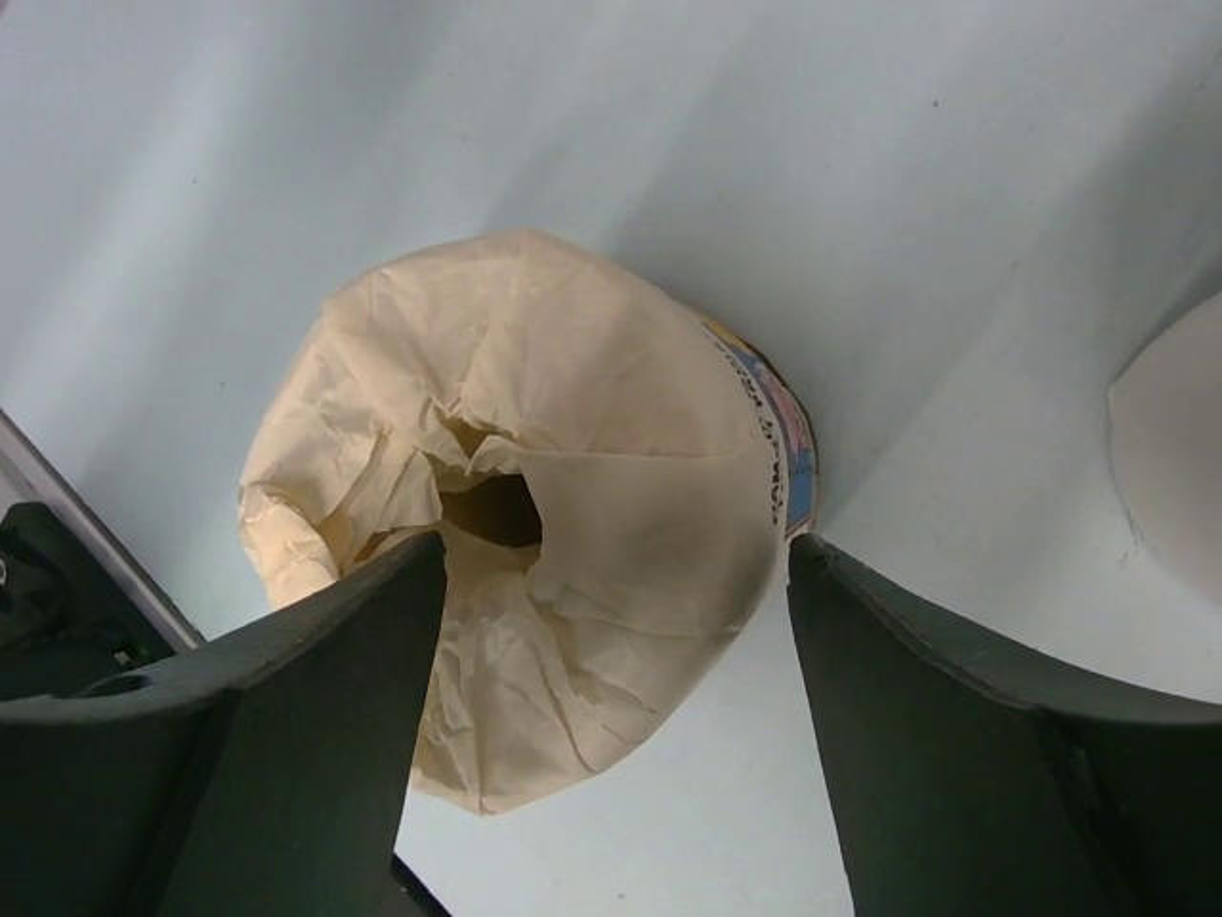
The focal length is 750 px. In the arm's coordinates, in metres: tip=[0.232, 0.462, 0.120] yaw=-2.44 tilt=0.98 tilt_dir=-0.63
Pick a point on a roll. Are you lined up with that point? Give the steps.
Roll: at (573, 440)
Spot straight below the gripper: (613, 547)
Gap right in the image: about 0.001 m
Gap up in the image: about 0.020 m
Image right, in the arm's axes = (cos(yaw), sin(yaw)) = (cos(-2.44), sin(-2.44)) = (-0.764, -0.645)
Image up, in the arm's axes = (-sin(yaw), cos(yaw)) = (0.645, -0.764)
Move = gap right * image right + gap up * image up = 0.001 * (-0.764, -0.645) + 0.020 * (0.645, -0.764) = (0.012, -0.016) m
New position = tip + move = (0.232, 0.462) + (0.012, -0.016) = (0.244, 0.446) m
Distance to move = sqrt(0.012^2 + (-0.016)^2) = 0.02000 m
Lined up (within 0.02 m)? 0.02000 >= 0.02, so no
